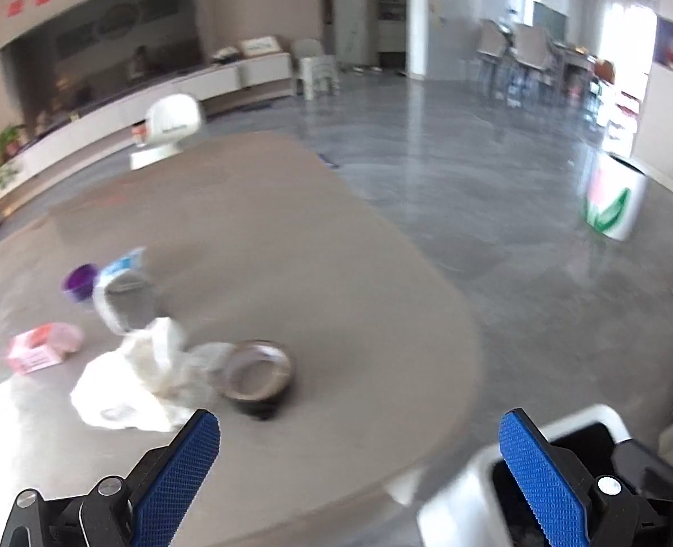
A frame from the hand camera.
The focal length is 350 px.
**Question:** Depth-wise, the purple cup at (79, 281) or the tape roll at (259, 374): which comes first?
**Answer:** the tape roll

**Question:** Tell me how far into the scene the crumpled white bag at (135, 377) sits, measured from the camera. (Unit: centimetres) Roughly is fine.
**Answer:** 19 cm

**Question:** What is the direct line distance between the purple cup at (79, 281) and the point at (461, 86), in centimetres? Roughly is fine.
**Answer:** 388 cm

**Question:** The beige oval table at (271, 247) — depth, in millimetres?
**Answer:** 335 mm

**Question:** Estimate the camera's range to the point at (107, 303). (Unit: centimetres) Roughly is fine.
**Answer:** 24 cm

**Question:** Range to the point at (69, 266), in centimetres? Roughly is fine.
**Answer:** 36 cm

